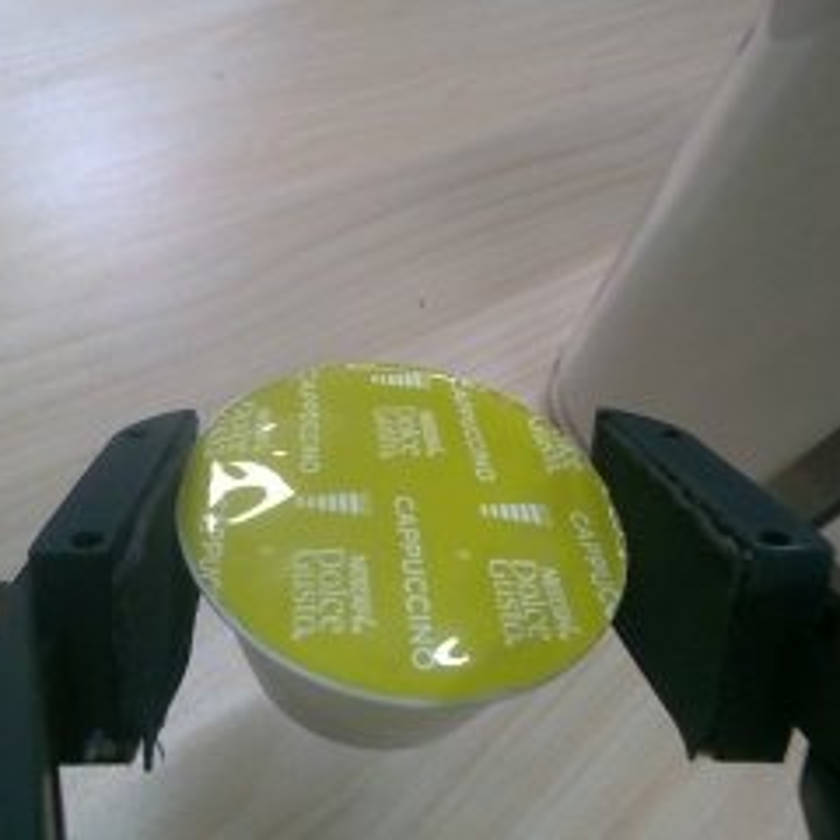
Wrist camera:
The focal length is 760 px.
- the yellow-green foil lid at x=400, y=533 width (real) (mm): 47
